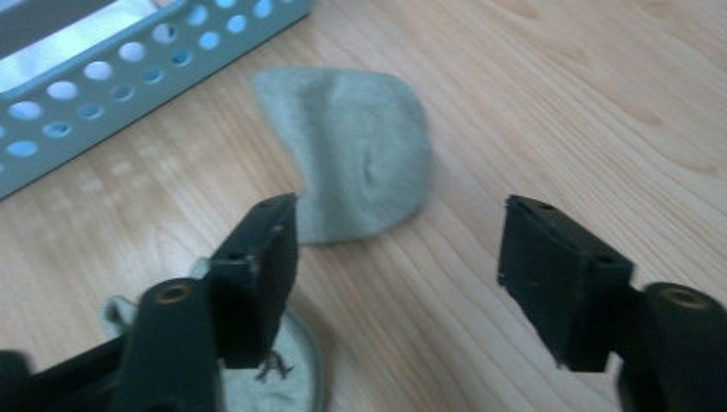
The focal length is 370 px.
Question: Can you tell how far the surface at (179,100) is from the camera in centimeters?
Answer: 18.7

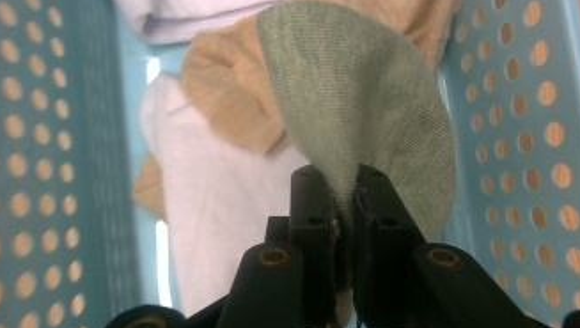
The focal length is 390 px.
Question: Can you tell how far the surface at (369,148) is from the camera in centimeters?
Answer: 11.5

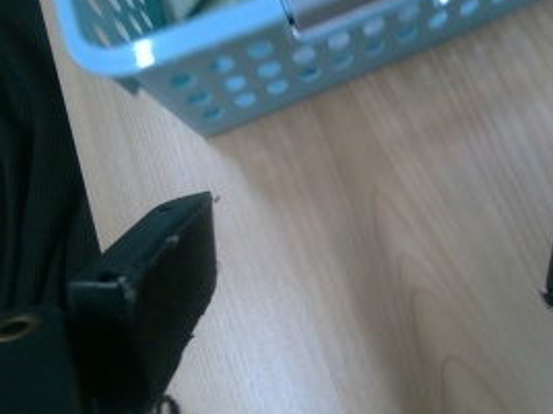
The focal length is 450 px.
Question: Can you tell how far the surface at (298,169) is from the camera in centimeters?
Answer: 20.6

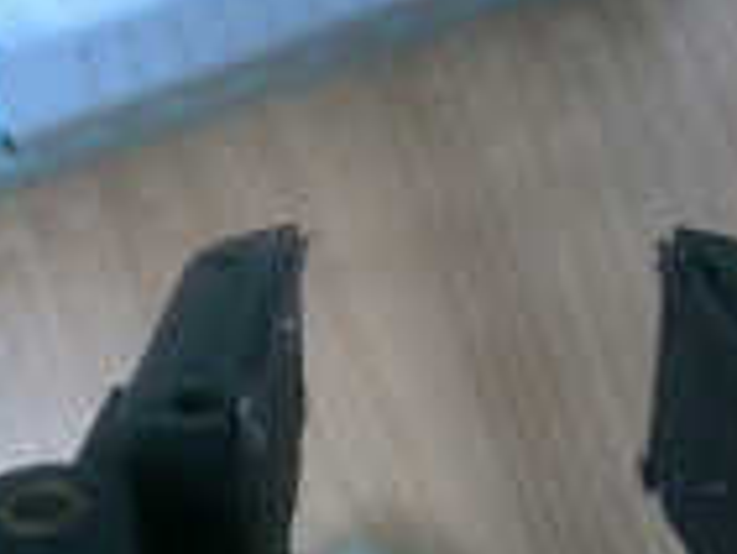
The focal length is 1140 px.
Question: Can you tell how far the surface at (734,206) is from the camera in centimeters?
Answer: 22.9

